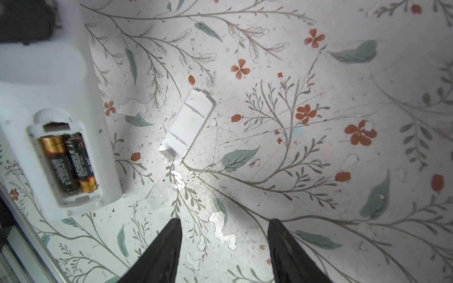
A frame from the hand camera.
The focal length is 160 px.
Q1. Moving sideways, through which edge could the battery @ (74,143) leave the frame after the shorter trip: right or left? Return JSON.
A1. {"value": "left"}

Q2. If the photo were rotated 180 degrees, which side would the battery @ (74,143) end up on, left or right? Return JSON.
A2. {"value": "right"}

